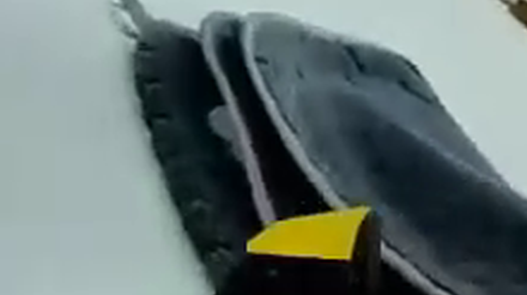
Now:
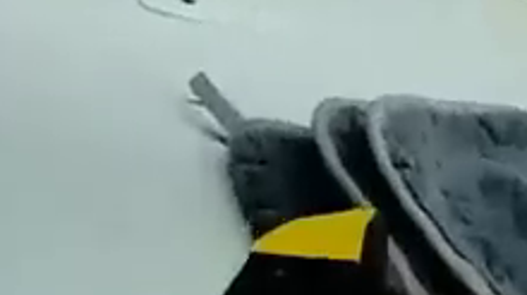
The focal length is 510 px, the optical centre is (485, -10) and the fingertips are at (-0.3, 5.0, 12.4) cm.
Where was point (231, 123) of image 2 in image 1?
[143, 24]
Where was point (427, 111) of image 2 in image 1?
[297, 30]
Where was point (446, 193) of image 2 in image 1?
[307, 106]
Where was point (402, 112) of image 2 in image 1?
[272, 26]
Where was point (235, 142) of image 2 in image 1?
[140, 36]
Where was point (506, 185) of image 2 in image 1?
[379, 122]
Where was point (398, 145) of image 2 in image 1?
[261, 48]
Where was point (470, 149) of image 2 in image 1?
[337, 73]
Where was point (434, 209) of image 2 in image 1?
[296, 122]
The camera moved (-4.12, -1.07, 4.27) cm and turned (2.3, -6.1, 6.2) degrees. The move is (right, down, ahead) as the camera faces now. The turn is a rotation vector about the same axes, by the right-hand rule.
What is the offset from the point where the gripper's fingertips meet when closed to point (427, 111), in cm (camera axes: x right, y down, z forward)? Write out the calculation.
Same point in image 1: (297, 30)
Lens distortion: too large to triangulate
Depth ≈ 20.6 cm
Right of the camera = (x - centre x) * depth / focal length = (427 - 485) * 20.6 / 510 = -2.3 cm
Down from the camera = (y - centre y) * depth / focal length = (111 - (-10)) * 20.6 / 510 = 4.9 cm
From the fingertips = (right, down, depth) - fingertips = (-2.3, 4.9, 20.6) - (-0.3, 5.0, 12.4) = (-2.0, -0.1, 8.2) cm
Would closing now pinch that exact spot? no
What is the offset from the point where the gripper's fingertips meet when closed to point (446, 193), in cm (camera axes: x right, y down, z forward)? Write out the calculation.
Same point in image 1: (307, 106)
Lens distortion: too large to triangulate
Depth ≈ 17.3 cm
Right of the camera ≈ -1.4 cm
Down from the camera ≈ 7.3 cm
From the fingertips = (right, down, depth) - fingertips = (-1.4, 7.3, 17.3) - (-0.3, 5.0, 12.4) = (-1.1, 2.3, 4.9) cm
Would closing now pinch that exact spot? no
